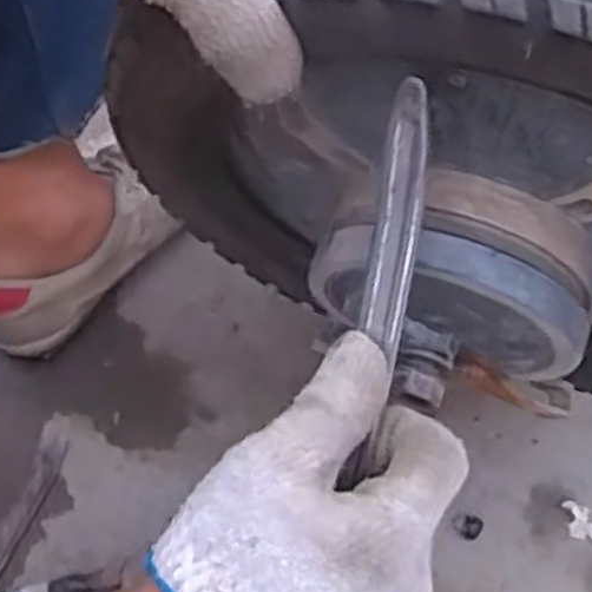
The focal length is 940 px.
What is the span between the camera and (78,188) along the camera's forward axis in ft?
1.931

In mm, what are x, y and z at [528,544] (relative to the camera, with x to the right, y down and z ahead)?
(148, 158, 598)

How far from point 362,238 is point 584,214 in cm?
8.8

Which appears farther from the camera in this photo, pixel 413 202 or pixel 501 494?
pixel 501 494

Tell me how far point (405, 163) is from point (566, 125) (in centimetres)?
6.0

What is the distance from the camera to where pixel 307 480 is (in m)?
0.331

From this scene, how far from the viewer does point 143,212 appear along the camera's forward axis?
0.621 m

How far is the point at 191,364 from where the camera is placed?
25.78 inches

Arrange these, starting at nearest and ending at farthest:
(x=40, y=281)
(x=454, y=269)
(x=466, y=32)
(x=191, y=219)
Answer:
(x=466, y=32), (x=454, y=269), (x=191, y=219), (x=40, y=281)

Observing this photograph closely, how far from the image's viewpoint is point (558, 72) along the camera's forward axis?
0.953 feet

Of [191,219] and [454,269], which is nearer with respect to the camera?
[454,269]

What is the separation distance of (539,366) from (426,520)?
0.439 feet

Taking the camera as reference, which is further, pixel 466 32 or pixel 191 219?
pixel 191 219

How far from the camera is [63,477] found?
621 mm

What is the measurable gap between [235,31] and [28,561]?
427mm

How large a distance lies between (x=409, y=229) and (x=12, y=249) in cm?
33.4

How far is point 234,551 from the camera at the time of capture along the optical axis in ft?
1.067

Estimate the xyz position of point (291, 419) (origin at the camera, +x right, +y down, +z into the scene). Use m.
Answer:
(-0.002, 0.045, 0.342)

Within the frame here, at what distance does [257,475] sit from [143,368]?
338 millimetres

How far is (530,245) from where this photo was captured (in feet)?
1.229

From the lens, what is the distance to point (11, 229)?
586mm

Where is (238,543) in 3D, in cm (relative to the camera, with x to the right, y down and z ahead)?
(-2.0, 8.6, 32.5)

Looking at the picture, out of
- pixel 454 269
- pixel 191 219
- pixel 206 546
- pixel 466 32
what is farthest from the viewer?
pixel 191 219
